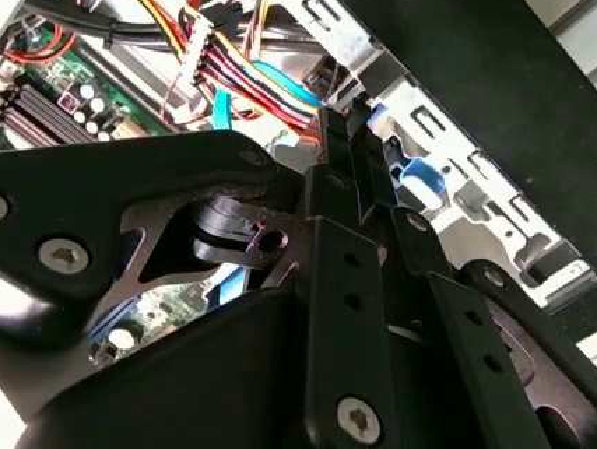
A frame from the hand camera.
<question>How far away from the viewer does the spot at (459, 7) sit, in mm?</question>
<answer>144 millimetres</answer>
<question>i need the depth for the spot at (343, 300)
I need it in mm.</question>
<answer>84 millimetres</answer>
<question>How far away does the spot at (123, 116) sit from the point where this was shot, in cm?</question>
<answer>33.6 centimetres</answer>
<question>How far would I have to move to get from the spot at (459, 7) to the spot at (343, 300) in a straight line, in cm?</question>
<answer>9.9 centimetres</answer>
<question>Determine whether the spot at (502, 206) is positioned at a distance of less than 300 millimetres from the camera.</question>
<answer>Yes</answer>
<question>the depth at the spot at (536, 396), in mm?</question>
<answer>107 millimetres</answer>
